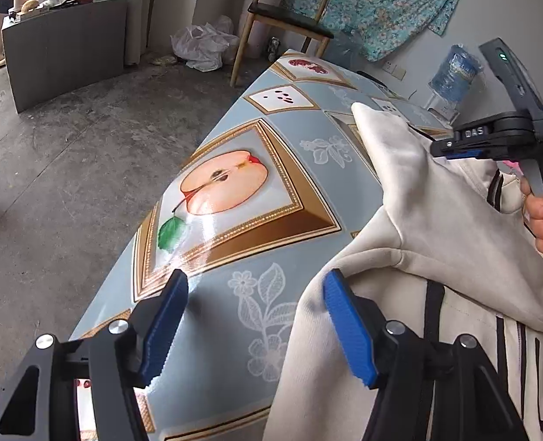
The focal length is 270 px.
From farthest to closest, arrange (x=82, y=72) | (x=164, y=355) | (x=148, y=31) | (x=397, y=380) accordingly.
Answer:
(x=148, y=31)
(x=82, y=72)
(x=164, y=355)
(x=397, y=380)

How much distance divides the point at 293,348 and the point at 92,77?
132.7 cm

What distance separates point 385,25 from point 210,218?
1.928 m

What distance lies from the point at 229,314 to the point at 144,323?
5.1cm

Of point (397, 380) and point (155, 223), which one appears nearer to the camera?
point (397, 380)

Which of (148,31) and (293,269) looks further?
(148,31)

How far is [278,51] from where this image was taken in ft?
5.082

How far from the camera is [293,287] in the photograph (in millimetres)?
137

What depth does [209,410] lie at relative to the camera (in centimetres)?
9.1

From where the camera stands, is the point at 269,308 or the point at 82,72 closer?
the point at 269,308

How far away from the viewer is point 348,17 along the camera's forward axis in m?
1.361

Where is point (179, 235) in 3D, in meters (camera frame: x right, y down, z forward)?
(-0.057, 0.009, 0.159)

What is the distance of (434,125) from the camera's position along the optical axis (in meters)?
0.425

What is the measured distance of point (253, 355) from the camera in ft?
0.364

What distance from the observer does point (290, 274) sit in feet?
0.465

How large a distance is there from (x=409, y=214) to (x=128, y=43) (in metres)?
1.371

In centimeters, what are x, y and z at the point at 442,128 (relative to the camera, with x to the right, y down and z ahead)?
(35.0, -18.0, 43.7)

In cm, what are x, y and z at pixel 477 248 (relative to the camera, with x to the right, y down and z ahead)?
(19.8, 2.9, 19.9)

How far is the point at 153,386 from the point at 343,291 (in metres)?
0.094

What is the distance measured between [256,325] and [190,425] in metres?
0.058

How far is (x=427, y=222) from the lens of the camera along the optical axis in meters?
0.193

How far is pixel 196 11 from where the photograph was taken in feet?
3.512

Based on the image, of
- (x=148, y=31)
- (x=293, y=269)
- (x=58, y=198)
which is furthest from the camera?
(x=148, y=31)
